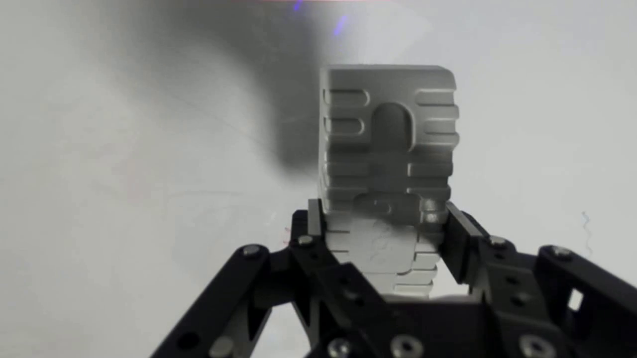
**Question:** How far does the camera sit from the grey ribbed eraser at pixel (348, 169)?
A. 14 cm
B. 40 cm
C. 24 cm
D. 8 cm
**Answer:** A

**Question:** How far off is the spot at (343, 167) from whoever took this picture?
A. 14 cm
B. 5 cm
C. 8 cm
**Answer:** A

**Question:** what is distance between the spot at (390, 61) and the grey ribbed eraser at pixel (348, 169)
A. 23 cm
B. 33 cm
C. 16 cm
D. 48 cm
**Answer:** A

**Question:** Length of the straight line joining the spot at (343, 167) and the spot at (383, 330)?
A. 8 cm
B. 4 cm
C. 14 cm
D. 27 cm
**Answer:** A

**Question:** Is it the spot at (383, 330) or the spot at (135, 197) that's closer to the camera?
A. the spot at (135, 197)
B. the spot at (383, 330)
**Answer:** B

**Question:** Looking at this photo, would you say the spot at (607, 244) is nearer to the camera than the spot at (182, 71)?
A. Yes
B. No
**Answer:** B

